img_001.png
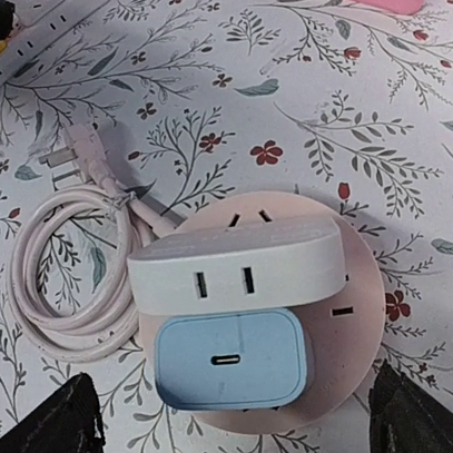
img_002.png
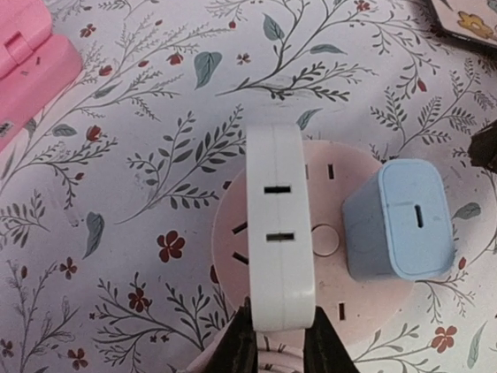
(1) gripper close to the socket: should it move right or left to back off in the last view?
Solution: left
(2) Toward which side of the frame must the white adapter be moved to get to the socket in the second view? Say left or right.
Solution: right
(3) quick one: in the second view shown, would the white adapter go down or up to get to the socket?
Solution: down
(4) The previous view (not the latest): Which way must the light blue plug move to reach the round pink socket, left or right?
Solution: right
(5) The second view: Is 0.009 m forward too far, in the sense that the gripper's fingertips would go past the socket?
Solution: no
